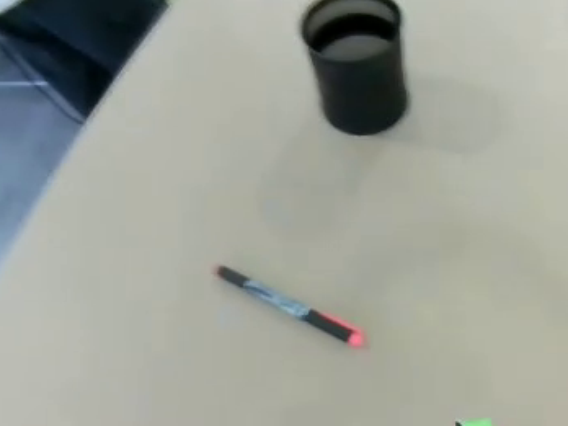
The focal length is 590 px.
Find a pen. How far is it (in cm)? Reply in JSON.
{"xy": [335, 327], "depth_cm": 45.0}
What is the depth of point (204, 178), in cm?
53.3
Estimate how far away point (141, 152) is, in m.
0.559
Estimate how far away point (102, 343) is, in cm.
49.7
